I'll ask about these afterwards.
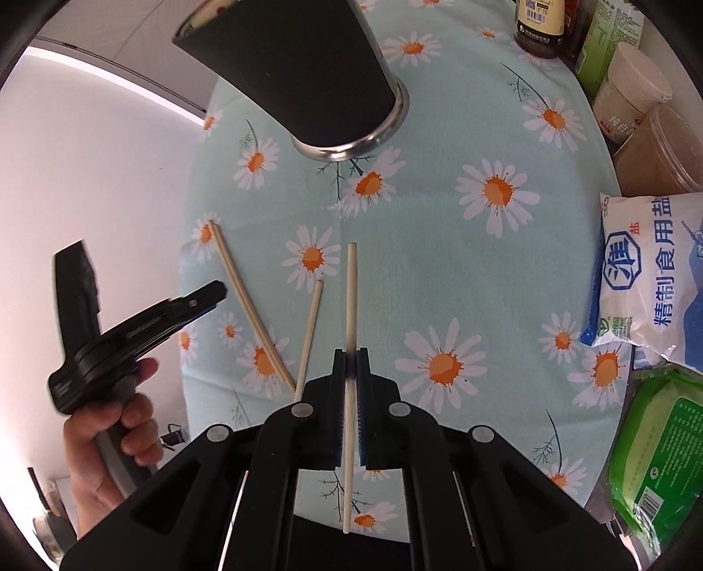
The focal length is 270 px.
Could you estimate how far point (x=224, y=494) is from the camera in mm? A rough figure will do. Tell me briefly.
It's 47 millimeters away.
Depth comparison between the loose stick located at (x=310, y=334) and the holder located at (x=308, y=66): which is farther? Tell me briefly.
The loose stick is farther.
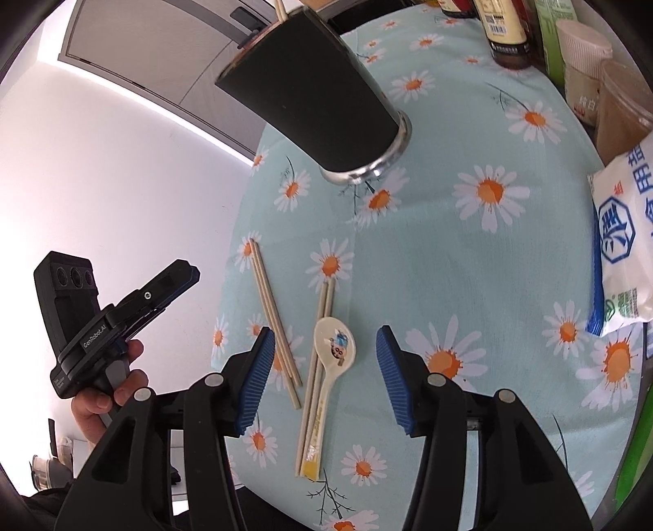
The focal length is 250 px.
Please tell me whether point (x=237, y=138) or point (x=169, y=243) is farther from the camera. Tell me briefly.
Looks like point (x=237, y=138).
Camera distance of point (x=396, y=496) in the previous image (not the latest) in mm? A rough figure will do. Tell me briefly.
That's 182 millimeters.
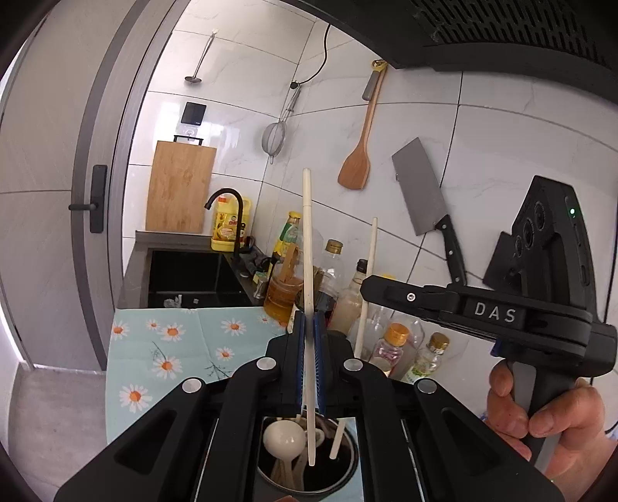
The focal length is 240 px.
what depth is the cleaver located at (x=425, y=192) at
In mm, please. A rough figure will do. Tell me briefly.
Roughly 386 millimeters.
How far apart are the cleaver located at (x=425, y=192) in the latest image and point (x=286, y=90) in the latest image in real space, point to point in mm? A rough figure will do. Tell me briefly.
Approximately 849 millimeters.
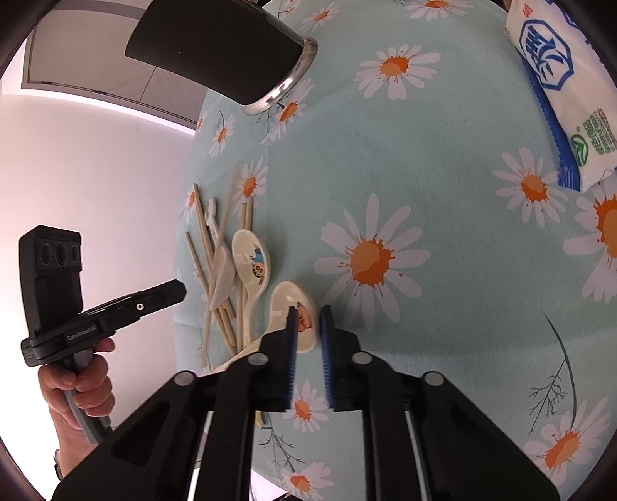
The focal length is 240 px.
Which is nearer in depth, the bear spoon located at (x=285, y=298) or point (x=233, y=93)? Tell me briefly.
The bear spoon located at (x=285, y=298), by the look of it.
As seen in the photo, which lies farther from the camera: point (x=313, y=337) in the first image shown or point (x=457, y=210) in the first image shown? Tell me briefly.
I think point (x=313, y=337) in the first image shown.
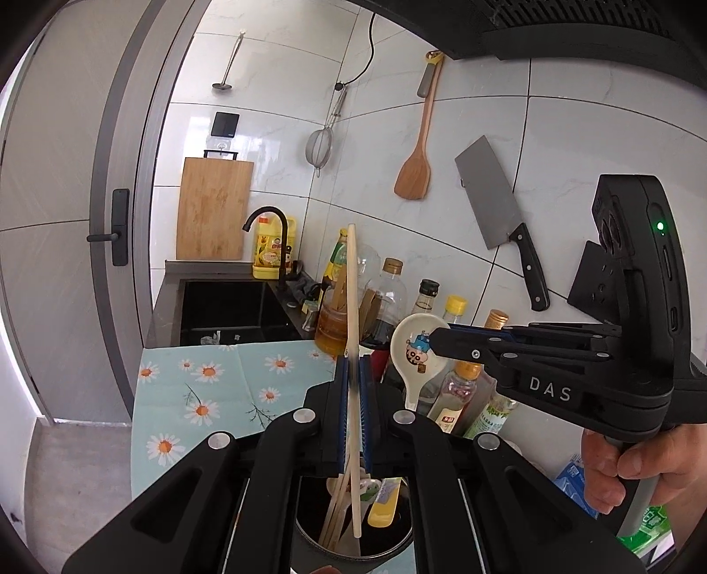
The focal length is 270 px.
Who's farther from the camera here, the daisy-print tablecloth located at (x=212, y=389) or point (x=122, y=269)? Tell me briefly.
point (x=122, y=269)
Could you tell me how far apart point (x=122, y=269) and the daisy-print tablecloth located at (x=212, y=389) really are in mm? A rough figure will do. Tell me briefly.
It's about 731 millimeters.
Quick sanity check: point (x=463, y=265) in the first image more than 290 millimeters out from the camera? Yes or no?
No
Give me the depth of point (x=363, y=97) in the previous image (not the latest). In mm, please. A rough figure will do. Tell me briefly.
Roughly 127 millimeters.
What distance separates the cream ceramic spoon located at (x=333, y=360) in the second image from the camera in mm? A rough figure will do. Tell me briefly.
I'd estimate 196 millimeters.
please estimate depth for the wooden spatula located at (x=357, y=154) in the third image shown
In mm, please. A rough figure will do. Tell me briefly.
That's 532 millimeters.
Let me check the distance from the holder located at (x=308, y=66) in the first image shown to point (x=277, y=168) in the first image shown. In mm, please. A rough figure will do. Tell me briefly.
Straight line: 134 millimeters.
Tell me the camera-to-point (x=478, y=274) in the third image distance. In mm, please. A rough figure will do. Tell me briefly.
Point (x=478, y=274) in the third image sits about 316 millimeters away.
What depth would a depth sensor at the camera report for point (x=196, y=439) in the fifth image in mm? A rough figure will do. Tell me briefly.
About 315 millimeters from the camera.
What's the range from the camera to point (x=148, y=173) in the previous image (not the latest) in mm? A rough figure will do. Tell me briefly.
Approximately 1181 millimeters.
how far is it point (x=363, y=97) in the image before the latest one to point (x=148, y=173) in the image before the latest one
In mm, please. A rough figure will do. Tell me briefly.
They're about 1530 millimeters apart.
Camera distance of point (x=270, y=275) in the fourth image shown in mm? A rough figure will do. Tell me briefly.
Its depth is about 164 millimeters.
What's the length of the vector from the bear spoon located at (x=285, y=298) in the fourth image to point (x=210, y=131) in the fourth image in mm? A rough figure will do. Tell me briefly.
Estimated: 302 millimeters.
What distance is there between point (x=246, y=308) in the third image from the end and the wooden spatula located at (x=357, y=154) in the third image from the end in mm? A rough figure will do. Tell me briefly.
498 millimeters or so.
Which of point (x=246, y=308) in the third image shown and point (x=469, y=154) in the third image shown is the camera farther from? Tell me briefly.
Point (x=246, y=308) in the third image shown is the farther one.
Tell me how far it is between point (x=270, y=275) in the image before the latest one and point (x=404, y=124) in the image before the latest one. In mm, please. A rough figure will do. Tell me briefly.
130 millimeters
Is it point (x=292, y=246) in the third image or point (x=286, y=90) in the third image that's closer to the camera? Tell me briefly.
Point (x=292, y=246) in the third image, by the look of it.
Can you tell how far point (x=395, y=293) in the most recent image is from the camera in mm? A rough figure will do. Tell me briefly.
Point (x=395, y=293) in the most recent image sits about 496 millimeters away.
